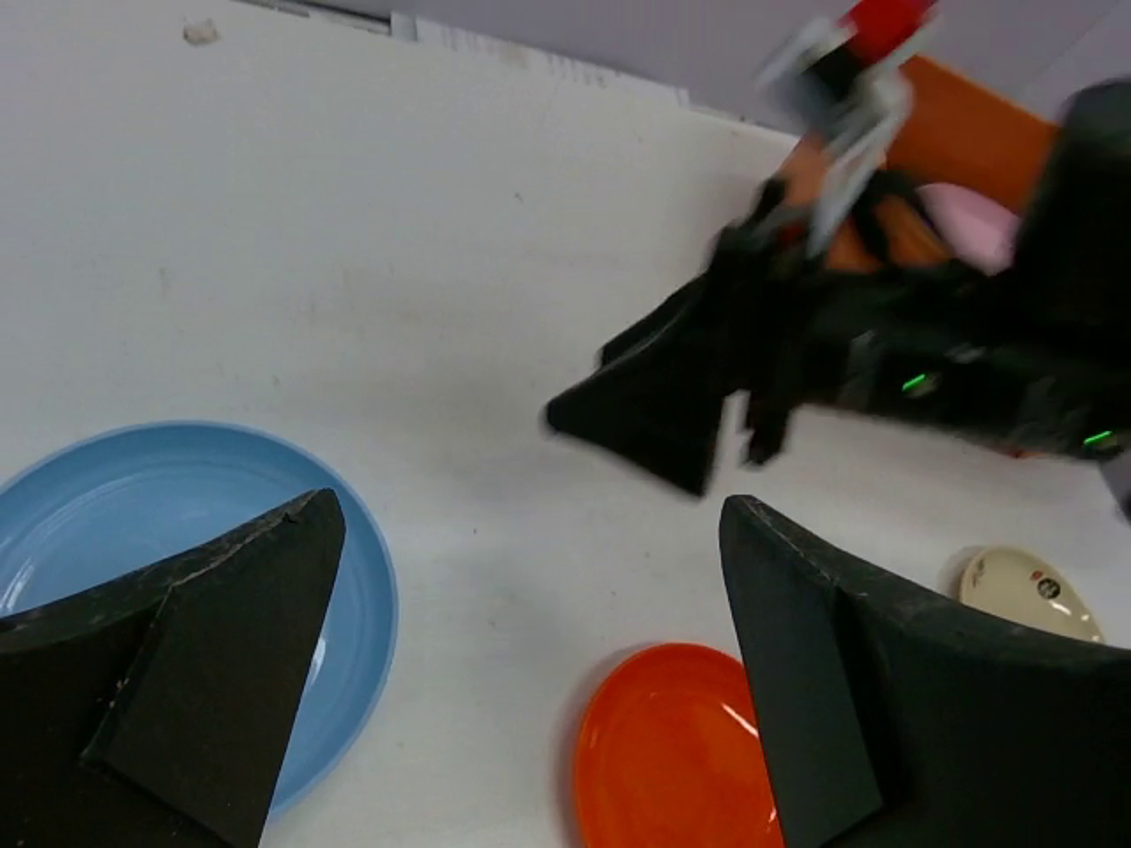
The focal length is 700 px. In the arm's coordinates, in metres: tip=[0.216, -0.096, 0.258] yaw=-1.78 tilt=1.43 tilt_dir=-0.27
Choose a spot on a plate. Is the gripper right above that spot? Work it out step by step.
Plate: at (159, 530)
Going straight down, the gripper lands at: (357, 690)
Offset right in the picture ≈ -0.108 m
Offset up in the picture ≈ 0.070 m
Picture right, in the arm's axes = (cos(yaw), sin(yaw)) = (cos(-1.78), sin(-1.78)) = (-0.208, -0.978)
Picture up, in the arm's axes = (-sin(yaw), cos(yaw)) = (0.978, -0.208)
Move = offset right × picture right + offset up × picture up = -0.108 × (-0.208, -0.978) + 0.070 × (0.978, -0.208) = (0.091, 0.091) m
Target = tip + move = (0.216, -0.096) + (0.091, 0.091) = (0.307, -0.005) m
Distance to move = √(0.091² + 0.091²) = 0.129 m
Lined up (within 0.02 m)? 0.129 ≥ 0.02, so no
